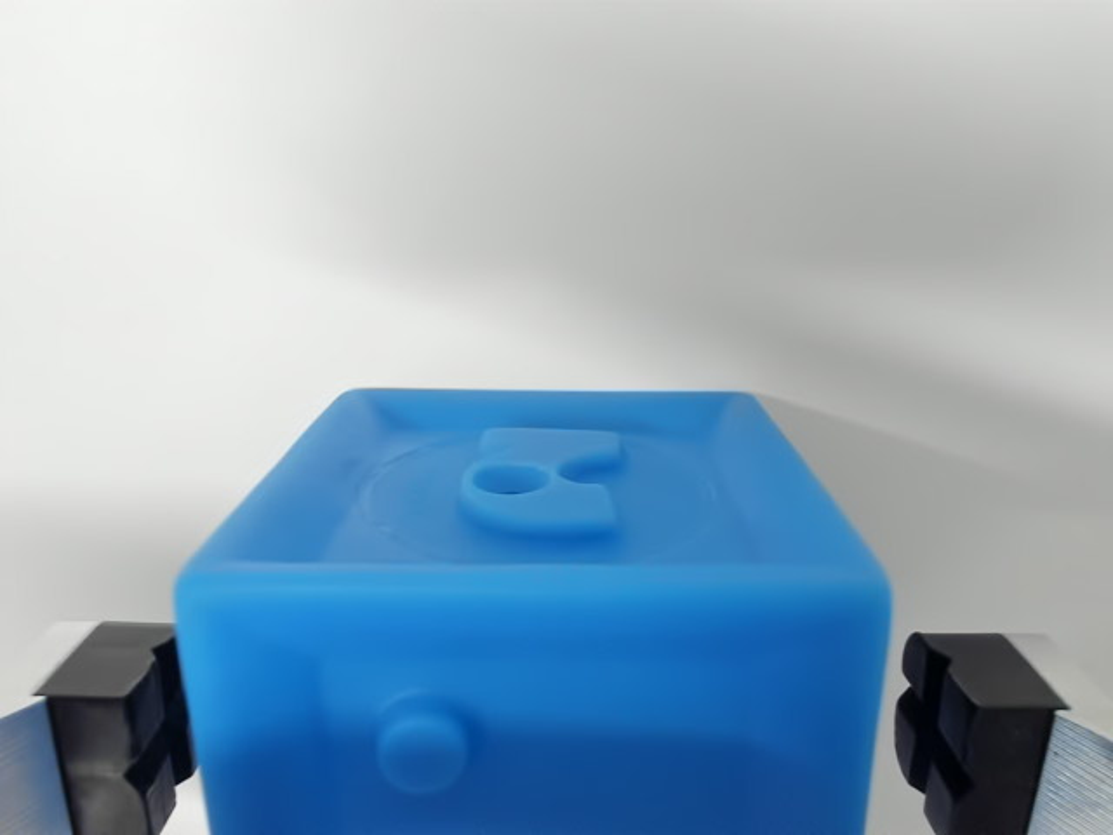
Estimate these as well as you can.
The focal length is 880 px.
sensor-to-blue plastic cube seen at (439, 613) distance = 6.7 centimeters
